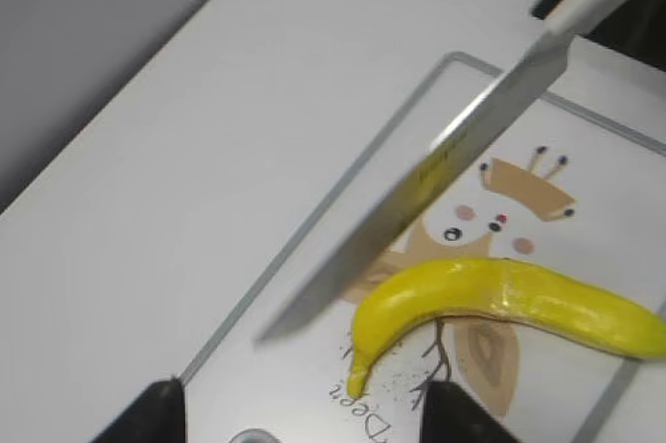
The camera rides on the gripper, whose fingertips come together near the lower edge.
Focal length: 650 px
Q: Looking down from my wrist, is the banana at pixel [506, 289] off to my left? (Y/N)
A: N
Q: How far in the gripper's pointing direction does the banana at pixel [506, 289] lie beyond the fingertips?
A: Around 9.9 inches
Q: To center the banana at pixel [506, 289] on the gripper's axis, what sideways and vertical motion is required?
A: Right by 4.8 inches, then down by 3.1 inches
